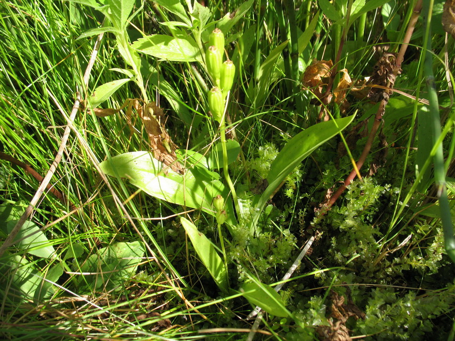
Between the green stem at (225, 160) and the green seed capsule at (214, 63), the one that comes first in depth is the green seed capsule.
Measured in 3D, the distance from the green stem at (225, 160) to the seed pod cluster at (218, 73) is 0.032 m.
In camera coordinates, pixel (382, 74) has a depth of 0.153 m.
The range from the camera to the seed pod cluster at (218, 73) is 0.134 m.
